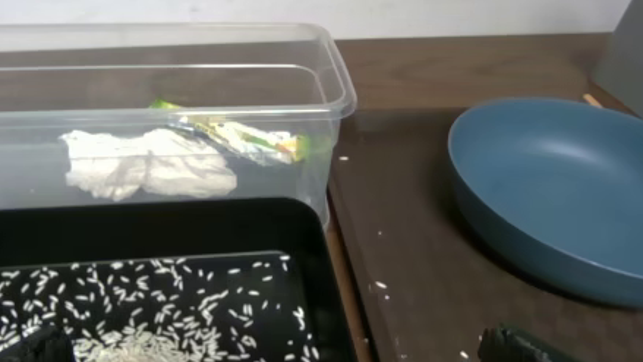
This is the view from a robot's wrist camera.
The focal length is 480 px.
The real-world distance between the surface at (544, 53) and the surface at (166, 343) is approximately 0.592 meters.
In this image, the depth of the surface at (385, 223) is roughly 0.351 meters.
Measured from the camera, the farther of the surface at (182, 273) and the surface at (544, 53) is the surface at (544, 53).
Of the surface at (340, 8) and the surface at (197, 54), the one with the larger depth is the surface at (340, 8).
In this photo, of the surface at (445, 317) and the surface at (166, 343), the more distant one is the surface at (445, 317).
The estimated distance from the surface at (385, 223) to the surface at (340, 8) is 0.348 meters.
